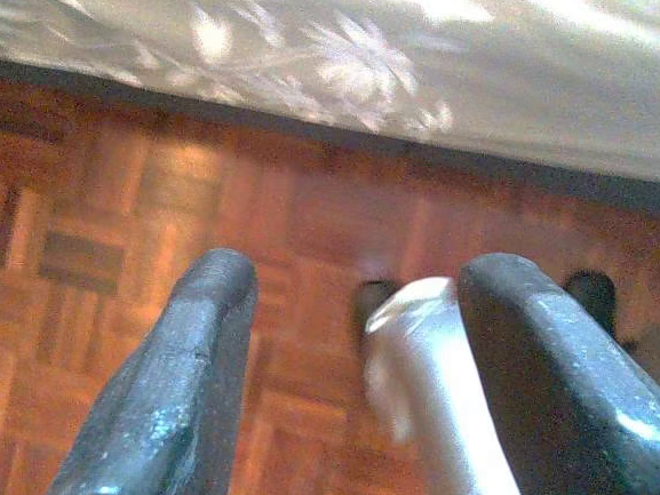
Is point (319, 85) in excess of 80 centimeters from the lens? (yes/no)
No.
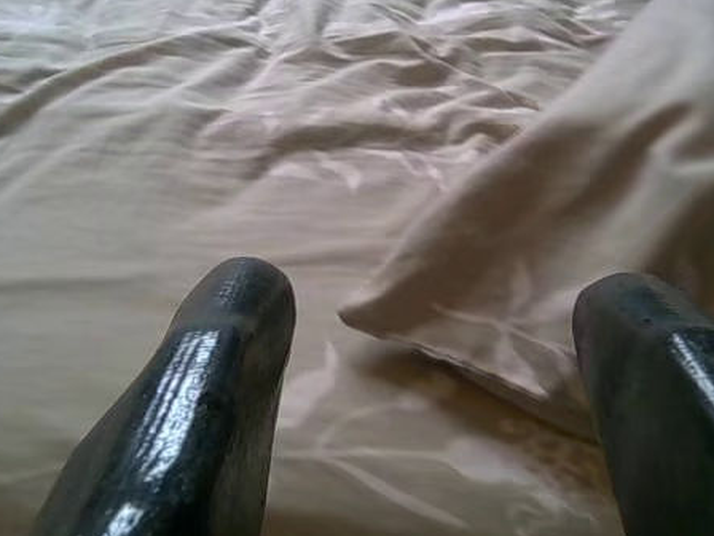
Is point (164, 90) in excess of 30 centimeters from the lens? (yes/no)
Yes.
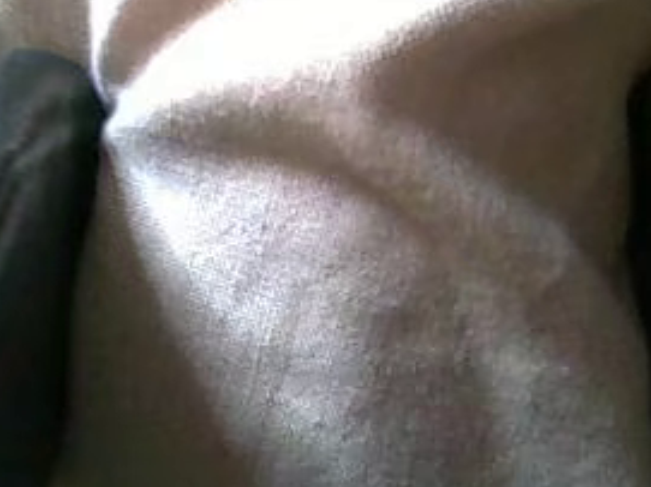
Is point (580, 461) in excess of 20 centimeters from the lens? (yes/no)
No.
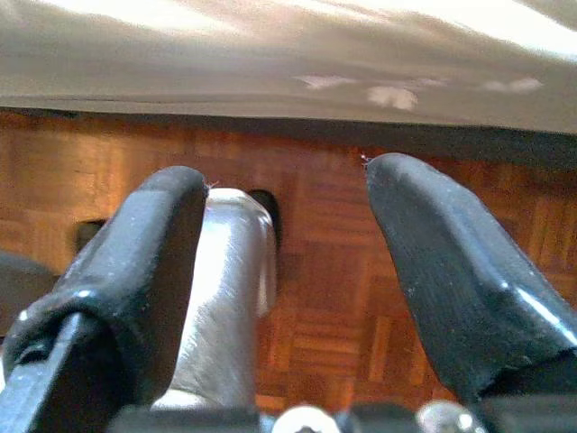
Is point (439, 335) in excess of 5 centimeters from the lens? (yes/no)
Yes.
